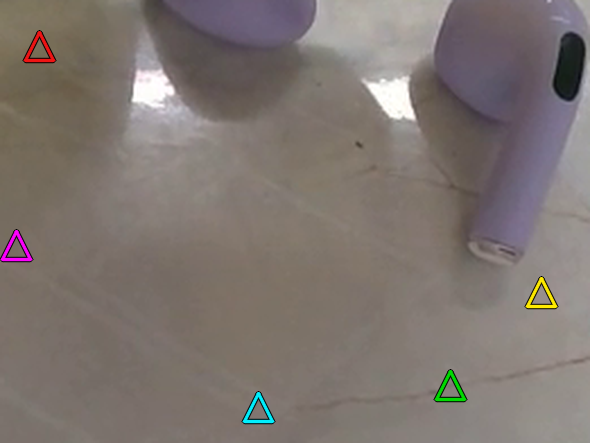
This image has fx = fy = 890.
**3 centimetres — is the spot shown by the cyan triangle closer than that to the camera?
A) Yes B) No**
B

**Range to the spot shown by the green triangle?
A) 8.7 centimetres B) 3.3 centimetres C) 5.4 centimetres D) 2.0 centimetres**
A

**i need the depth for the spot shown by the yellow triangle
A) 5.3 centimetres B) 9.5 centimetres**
B

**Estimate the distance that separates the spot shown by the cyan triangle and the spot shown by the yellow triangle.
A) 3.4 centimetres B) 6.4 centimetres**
A

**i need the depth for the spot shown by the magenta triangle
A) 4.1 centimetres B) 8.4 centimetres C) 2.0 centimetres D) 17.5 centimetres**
B

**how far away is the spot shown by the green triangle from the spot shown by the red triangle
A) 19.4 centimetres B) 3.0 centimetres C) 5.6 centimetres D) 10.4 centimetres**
C

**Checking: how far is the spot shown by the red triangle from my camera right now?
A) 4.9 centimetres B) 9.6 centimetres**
B

